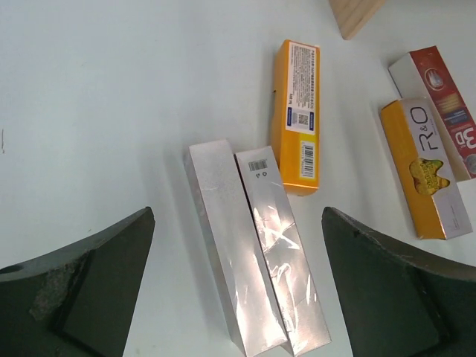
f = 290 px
Work out how far left or right the orange-yellow carton seen at <294, 128> is from the claw. Round it.
Right: 0.06 m.
how far is the orange-yellow carton seen at <294, 128> in front of gripper along the direction its pointing
Round it.
0.17 m.
